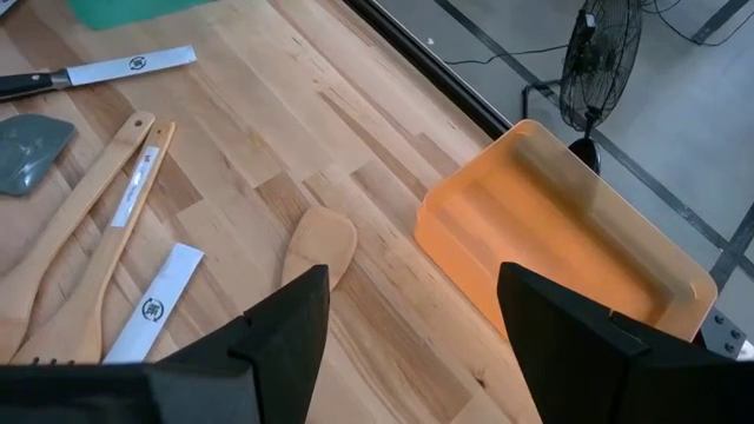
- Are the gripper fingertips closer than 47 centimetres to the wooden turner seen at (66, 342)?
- Yes
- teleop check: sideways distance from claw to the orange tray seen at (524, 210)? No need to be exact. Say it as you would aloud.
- Right: fifteen centimetres
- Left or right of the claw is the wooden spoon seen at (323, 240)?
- Left
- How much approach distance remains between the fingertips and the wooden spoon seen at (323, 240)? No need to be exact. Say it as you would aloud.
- Twenty-five centimetres
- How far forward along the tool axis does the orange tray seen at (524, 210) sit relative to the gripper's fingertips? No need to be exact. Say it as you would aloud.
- Thirty-two centimetres
